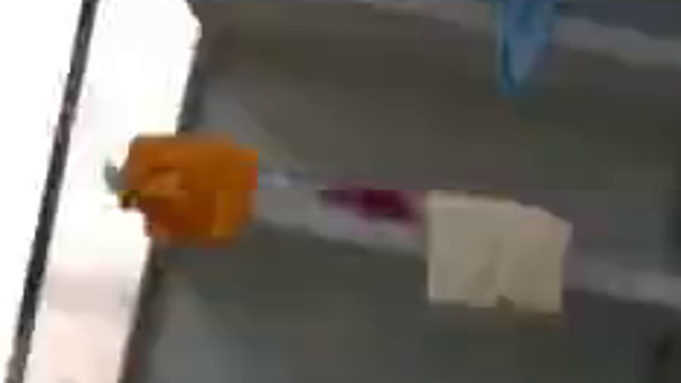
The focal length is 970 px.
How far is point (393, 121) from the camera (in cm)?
174.1
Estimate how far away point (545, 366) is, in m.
1.706
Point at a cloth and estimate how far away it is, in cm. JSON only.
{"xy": [495, 238], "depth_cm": 134.9}
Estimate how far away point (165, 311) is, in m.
1.723
